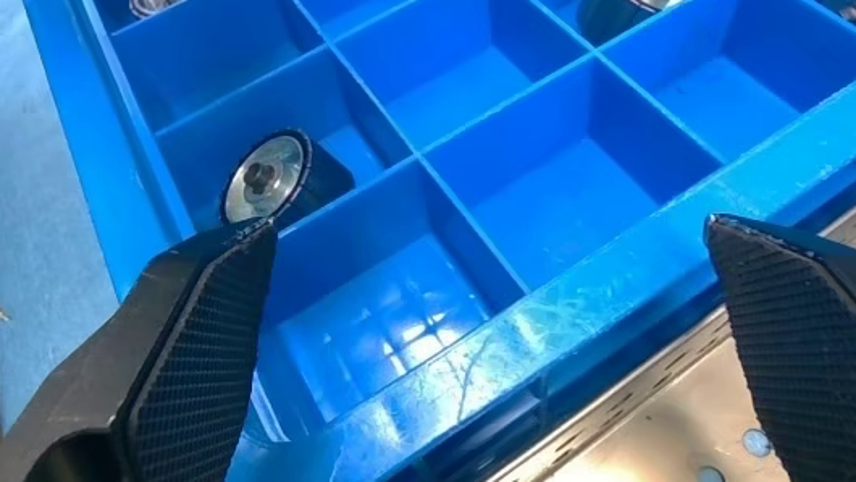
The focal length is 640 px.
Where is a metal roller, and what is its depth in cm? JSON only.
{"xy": [288, 177], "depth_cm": 17.4}
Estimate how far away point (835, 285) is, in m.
0.072
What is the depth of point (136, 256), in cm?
13.5
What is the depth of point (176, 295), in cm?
7.2
